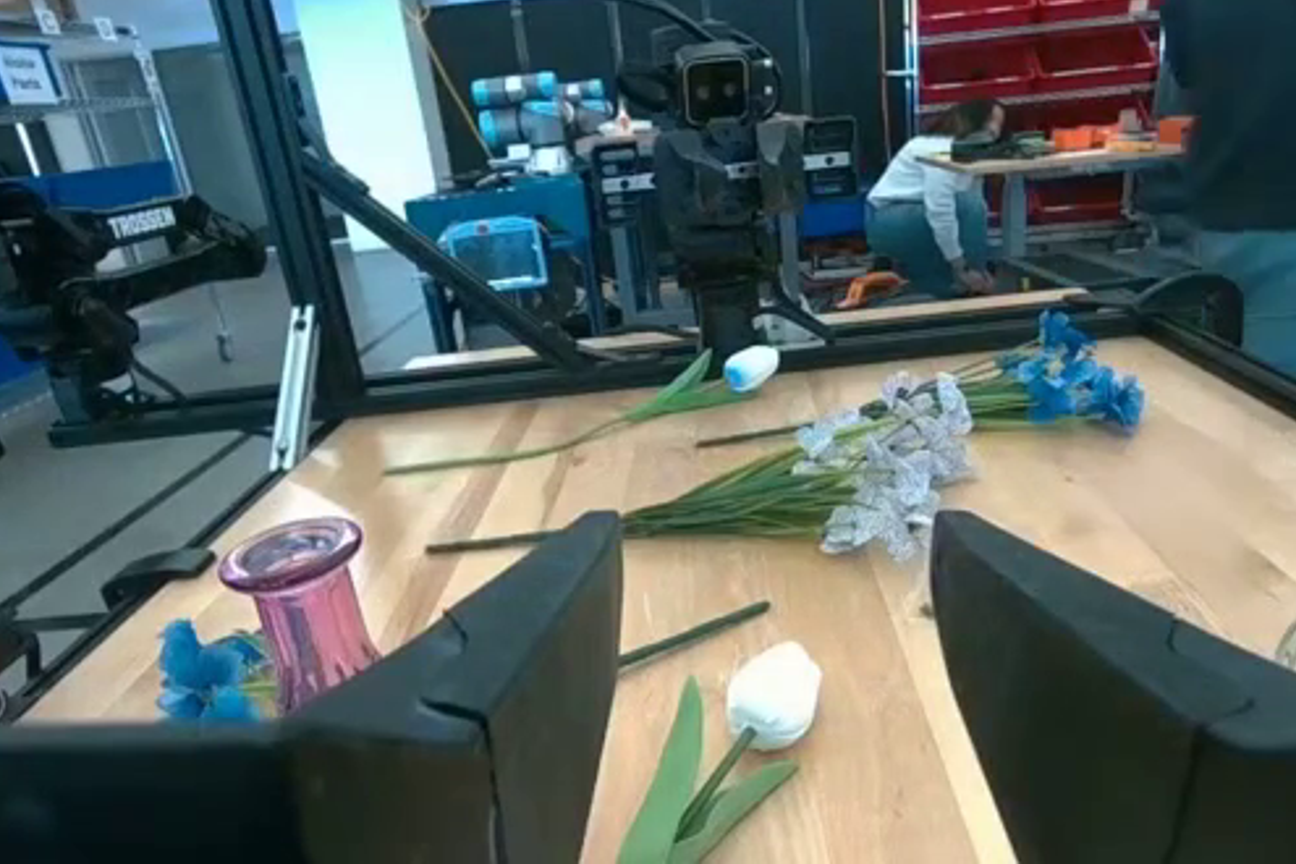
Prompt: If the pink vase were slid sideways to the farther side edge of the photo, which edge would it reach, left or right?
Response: right

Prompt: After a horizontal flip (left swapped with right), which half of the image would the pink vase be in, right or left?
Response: right

